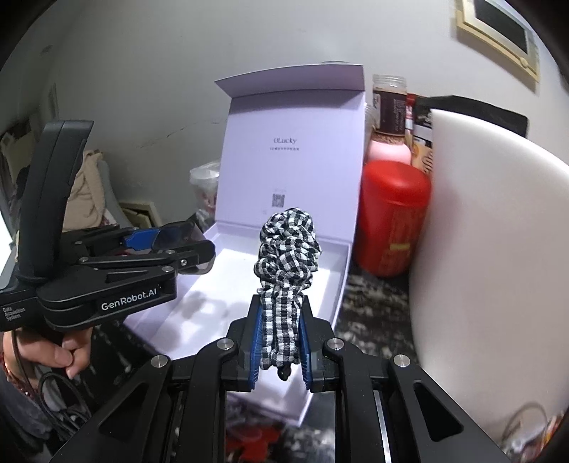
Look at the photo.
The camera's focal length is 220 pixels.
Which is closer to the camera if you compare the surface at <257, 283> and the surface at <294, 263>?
The surface at <294, 263>
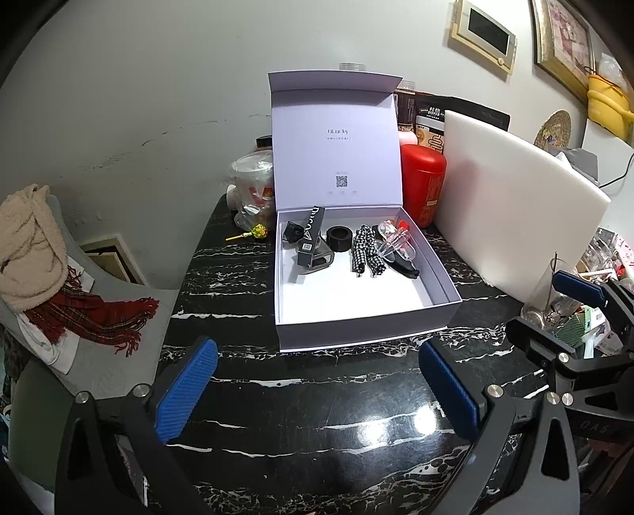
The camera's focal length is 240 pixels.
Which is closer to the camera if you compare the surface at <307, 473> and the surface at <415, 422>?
The surface at <307, 473>
